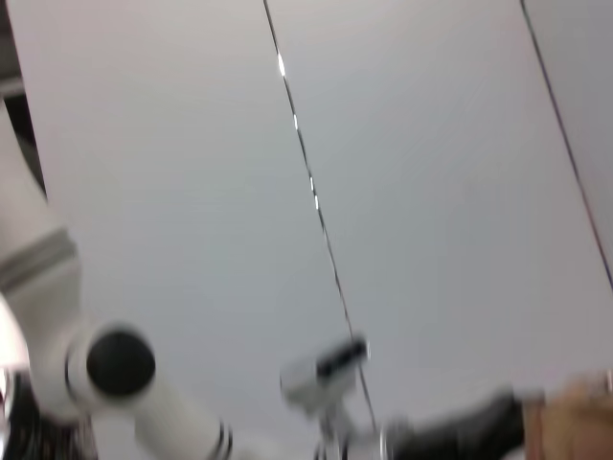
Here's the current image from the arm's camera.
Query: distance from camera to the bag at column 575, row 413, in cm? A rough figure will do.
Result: approx. 31 cm
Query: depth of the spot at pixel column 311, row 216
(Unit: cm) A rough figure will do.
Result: approx. 89 cm
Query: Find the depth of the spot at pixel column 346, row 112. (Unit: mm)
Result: approx. 912 mm
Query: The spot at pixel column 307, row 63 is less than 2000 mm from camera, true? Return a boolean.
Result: true
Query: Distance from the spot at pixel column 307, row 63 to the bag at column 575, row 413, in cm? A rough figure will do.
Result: approx. 73 cm
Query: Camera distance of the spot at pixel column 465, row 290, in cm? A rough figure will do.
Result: approx. 88 cm
